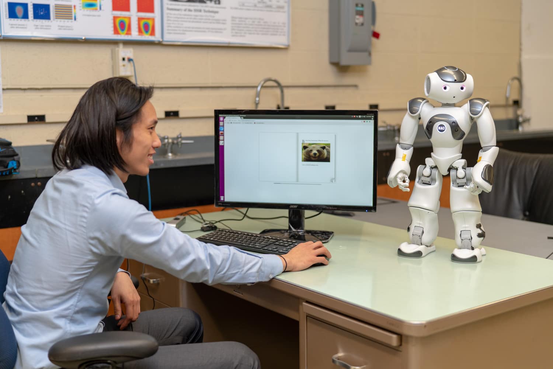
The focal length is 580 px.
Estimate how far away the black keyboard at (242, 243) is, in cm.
175.7
